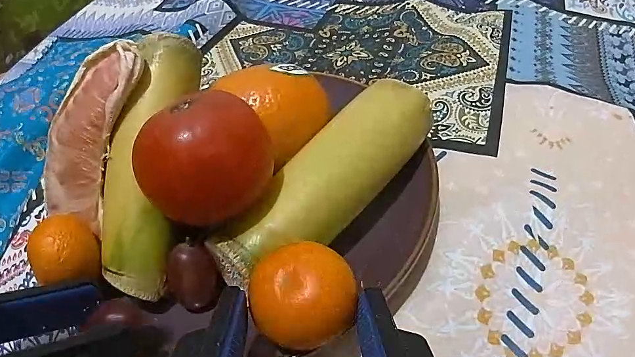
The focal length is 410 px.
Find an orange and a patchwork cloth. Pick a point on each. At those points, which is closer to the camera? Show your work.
Orange: at (301, 287), depth ~ 11.3 cm
Patchwork cloth: at (596, 260), depth ~ 14.1 cm
Compare the depths: 11.3 < 14.1
Closer to the camera: orange
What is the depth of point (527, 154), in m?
0.185
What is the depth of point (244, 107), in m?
0.133
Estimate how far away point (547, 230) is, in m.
0.156
